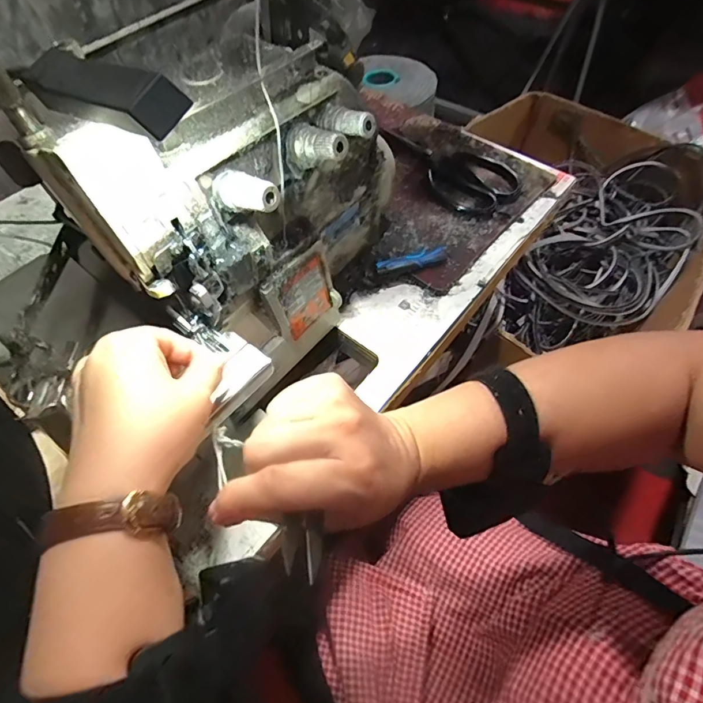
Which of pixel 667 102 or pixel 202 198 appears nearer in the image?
pixel 202 198

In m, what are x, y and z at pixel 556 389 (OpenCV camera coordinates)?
(0.124, 0.022, 0.275)

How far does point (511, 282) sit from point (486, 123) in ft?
1.242

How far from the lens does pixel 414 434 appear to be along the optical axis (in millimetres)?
270

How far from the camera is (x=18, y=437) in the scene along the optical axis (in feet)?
0.885

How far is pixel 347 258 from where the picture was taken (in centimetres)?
47.5

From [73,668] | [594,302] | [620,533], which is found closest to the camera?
[73,668]

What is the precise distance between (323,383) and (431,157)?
0.450 m

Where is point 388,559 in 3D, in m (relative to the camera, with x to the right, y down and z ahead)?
(0.044, 0.244, 0.544)

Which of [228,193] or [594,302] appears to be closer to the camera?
[228,193]

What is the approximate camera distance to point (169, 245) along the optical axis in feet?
0.883

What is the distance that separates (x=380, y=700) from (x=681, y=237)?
846 mm

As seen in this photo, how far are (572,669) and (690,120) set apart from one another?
1.643m

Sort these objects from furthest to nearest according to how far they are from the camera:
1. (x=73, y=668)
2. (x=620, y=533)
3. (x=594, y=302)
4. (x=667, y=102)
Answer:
1. (x=667, y=102)
2. (x=620, y=533)
3. (x=594, y=302)
4. (x=73, y=668)

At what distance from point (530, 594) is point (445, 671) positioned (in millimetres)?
117

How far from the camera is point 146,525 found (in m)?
0.186

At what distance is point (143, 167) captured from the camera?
0.242 metres

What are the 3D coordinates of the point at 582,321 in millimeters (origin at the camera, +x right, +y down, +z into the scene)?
(405, -56, 786)

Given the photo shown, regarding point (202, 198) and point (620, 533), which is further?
point (620, 533)

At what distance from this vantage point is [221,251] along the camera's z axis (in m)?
0.292

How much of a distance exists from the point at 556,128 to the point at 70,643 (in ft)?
3.883

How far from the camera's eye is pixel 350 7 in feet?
4.746

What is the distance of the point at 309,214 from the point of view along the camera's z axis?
368 mm
